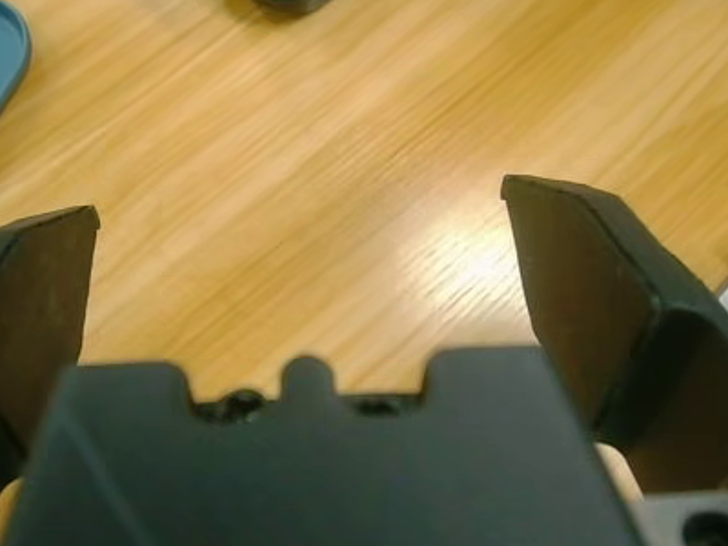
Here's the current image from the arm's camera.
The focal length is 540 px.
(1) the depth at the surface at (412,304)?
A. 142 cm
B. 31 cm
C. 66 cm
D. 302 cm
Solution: B
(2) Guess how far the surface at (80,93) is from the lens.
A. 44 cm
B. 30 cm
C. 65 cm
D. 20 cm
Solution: B
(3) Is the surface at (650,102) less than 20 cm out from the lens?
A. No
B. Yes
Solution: A
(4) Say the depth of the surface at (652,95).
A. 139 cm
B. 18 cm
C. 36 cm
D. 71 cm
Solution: C
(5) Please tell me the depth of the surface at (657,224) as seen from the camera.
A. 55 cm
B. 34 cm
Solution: B
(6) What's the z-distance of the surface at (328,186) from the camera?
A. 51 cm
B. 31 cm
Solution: B
